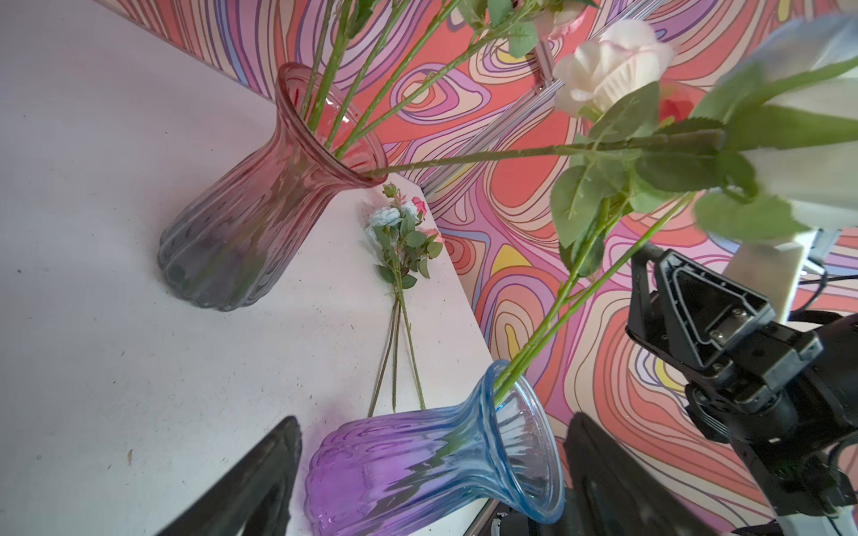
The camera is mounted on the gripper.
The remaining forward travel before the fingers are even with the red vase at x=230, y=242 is 174 mm.
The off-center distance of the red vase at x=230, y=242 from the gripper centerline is 167 mm to the left.
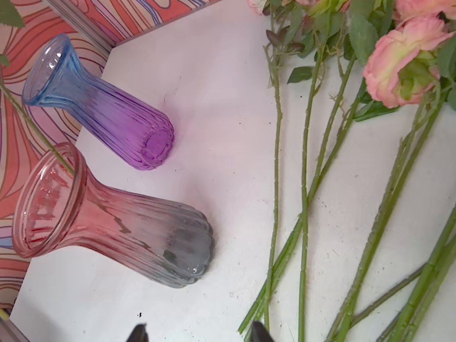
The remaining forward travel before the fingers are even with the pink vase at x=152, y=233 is 182 mm.
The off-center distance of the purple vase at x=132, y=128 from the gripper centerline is 88 mm to the left.
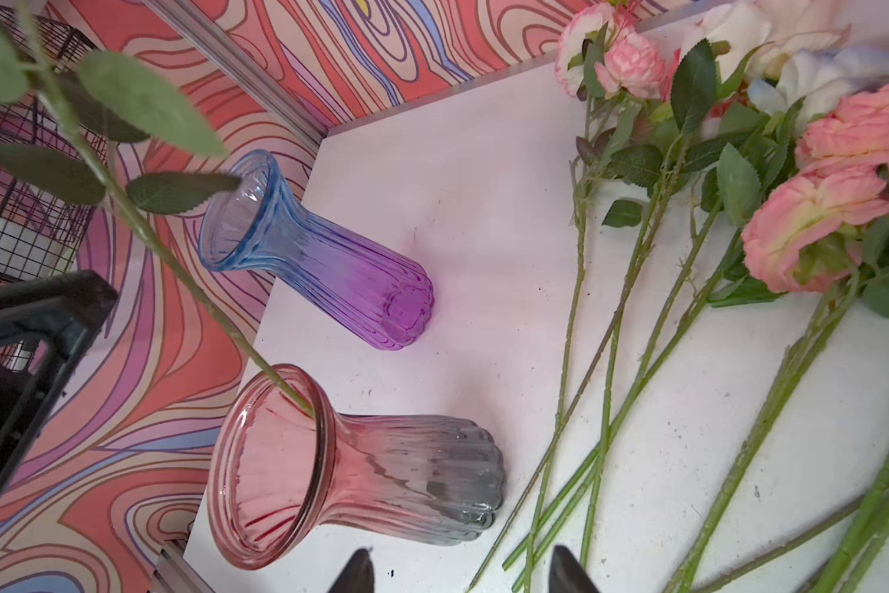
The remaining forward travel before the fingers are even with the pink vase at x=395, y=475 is 134 mm.
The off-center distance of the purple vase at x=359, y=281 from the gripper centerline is 85 mm to the left.
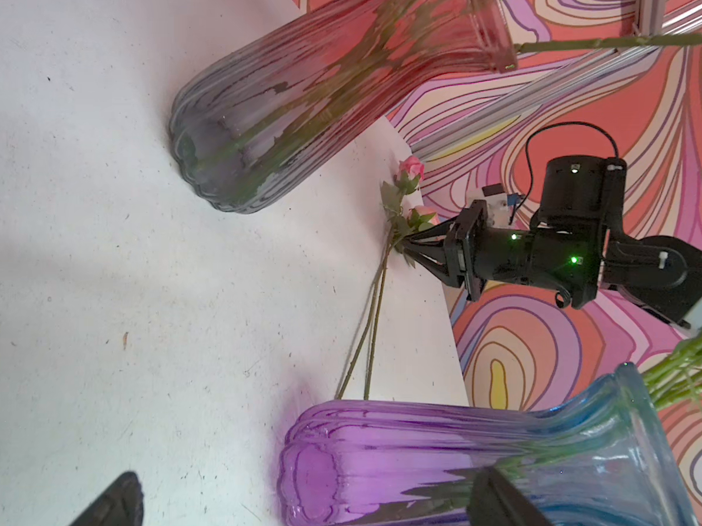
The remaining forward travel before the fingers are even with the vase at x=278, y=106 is 204 mm.
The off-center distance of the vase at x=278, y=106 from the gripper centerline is 13 mm to the left.
